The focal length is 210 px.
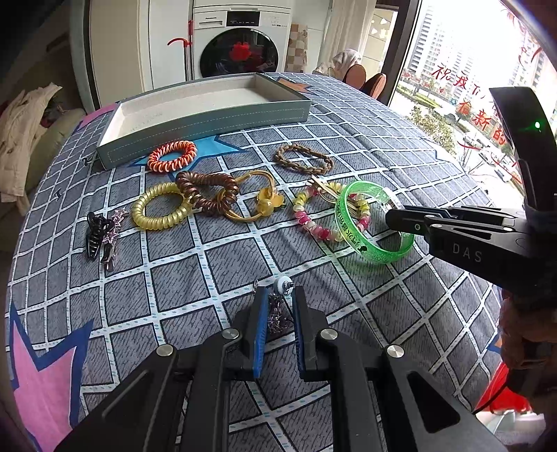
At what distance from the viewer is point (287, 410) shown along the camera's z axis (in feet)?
0.301

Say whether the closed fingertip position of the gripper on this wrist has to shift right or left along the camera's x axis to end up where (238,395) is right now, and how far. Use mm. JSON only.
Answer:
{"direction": "left", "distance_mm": 23}

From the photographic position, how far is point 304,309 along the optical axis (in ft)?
0.295

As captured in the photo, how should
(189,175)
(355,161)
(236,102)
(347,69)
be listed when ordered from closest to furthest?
(189,175), (355,161), (236,102), (347,69)

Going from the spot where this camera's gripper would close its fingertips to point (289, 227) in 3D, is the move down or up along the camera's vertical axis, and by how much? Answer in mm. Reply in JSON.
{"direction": "up", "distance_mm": 43}

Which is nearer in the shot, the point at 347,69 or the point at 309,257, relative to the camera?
the point at 309,257

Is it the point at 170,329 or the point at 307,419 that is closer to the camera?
the point at 307,419

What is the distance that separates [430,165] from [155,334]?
408 mm

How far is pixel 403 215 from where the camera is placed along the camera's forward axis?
0.506ft

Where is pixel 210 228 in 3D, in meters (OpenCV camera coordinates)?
(-0.053, -0.007, 0.156)

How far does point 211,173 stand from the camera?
195 millimetres

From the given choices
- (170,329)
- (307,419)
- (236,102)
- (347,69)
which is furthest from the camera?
(347,69)

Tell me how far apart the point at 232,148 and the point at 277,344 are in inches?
8.02

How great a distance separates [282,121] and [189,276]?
240 mm

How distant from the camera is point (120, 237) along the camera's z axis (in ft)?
0.471

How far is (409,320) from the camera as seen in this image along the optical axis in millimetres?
130

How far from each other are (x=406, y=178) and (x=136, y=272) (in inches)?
11.81

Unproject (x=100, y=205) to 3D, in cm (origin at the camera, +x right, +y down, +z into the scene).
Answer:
(-18.2, -3.3, 15.8)

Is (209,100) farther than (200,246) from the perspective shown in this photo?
Yes

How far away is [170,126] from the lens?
0.197 m

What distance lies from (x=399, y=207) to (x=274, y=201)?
0.114 meters

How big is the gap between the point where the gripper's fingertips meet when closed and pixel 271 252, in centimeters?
3.3

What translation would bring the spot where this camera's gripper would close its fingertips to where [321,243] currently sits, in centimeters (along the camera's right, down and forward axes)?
(3.1, -3.0, 3.1)

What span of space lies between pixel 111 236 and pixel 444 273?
0.958ft

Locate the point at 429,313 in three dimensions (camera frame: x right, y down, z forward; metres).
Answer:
(0.118, 0.060, 0.133)

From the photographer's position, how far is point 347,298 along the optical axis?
5.39 inches

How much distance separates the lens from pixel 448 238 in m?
0.093
